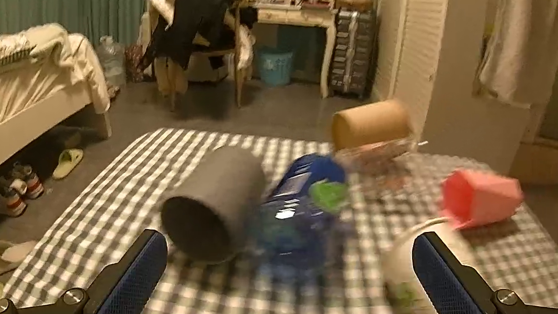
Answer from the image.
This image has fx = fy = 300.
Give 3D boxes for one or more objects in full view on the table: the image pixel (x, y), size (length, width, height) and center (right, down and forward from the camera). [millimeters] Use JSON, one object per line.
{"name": "blue plastic bottle", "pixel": [296, 239], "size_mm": [93, 57, 67], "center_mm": [20, 52, 251]}

